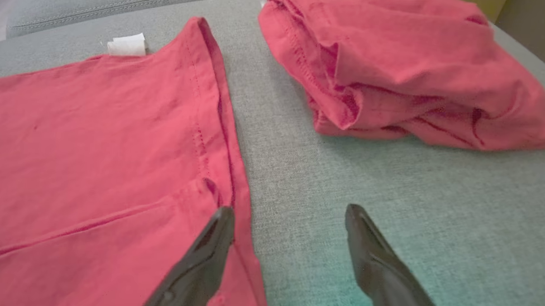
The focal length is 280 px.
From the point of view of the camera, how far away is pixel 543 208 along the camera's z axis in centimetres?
12.6

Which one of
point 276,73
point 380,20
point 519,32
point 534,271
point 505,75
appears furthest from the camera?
point 519,32

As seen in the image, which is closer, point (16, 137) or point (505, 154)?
point (505, 154)

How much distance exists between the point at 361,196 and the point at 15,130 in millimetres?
212

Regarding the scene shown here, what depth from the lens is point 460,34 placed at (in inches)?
6.63

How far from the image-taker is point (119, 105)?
185 mm

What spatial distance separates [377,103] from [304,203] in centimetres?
6.0

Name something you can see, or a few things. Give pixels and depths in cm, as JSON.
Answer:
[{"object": "hem", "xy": [218, 109], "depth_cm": 16.8}]

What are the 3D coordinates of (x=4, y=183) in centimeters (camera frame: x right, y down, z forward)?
(-14.5, 1.6, 14.9)

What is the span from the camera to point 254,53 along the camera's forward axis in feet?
0.733

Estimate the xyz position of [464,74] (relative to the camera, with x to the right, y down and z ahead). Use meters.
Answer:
(0.093, -0.038, 0.133)

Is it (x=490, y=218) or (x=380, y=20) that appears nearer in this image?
(x=490, y=218)

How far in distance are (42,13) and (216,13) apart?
0.347 m

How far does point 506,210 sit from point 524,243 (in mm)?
17

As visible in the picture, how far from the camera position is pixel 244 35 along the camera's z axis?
0.244 metres

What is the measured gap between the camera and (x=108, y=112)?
18.1 cm

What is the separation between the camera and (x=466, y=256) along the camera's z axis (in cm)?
11.3

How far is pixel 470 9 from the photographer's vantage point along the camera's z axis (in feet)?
0.619
